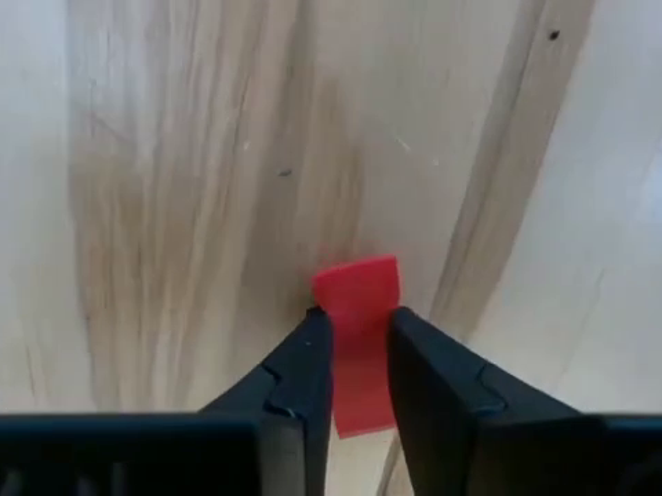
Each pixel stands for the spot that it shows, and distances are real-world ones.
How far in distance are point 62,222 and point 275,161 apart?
0.162ft

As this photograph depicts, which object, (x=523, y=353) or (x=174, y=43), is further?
(x=523, y=353)

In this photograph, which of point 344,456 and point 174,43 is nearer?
point 174,43

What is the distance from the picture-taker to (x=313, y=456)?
62mm

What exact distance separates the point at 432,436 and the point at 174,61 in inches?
3.38

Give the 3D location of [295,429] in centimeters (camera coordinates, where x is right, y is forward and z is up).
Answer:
(-0.4, 4.9, -2.0)

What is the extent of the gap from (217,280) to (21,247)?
0.044m

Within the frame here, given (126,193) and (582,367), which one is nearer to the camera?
(126,193)

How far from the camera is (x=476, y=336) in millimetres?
114

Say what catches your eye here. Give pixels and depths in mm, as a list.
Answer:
- red eraser (357, 331): 99 mm

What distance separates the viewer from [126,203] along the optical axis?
0.097 metres

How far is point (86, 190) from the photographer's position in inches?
3.78

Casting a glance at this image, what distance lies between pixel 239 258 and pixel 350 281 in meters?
0.026

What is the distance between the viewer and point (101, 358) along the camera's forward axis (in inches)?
4.23

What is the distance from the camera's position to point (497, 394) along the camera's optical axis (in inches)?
2.50

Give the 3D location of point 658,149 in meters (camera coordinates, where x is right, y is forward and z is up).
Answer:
(0.076, 0.104, 0.023)

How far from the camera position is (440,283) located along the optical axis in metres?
0.109

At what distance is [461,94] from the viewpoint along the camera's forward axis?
97mm
